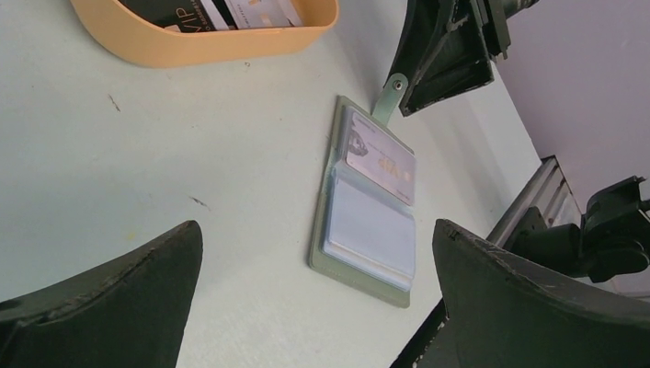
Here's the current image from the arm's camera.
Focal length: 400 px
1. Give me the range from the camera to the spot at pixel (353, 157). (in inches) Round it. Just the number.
13
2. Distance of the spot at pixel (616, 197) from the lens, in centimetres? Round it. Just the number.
42
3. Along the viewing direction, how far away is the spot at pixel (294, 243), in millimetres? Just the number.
269
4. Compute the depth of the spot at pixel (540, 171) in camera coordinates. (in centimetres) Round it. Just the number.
66
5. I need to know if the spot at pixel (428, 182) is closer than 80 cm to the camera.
yes
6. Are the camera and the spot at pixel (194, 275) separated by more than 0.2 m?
no
